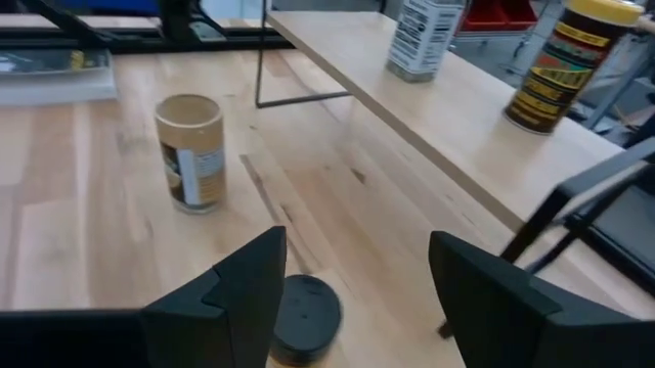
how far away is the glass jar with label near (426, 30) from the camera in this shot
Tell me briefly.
Estimated at 30.0 cm.
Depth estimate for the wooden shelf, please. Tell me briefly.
Around 29.3 cm.
